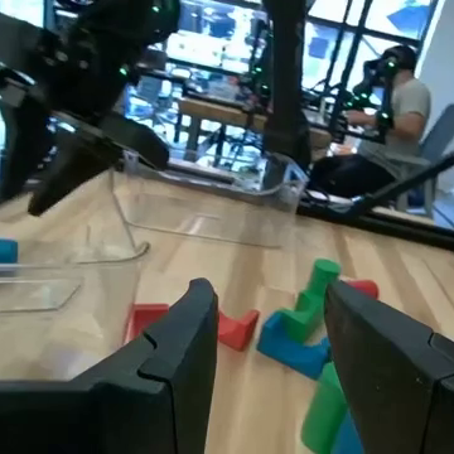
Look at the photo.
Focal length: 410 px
Reading the picture upward from its lower edge, which comes last, the green cylinder near (328, 405) or the small red arch block near (236, 329)?
(1) the small red arch block (2) the green cylinder
Answer: 1
Which direction, right or left, would the small red arch block near (236, 329) need to go to end up on the other side of the green cylinder near (328, 405) as seen by the camera?
(1) right (2) left
Answer: 1
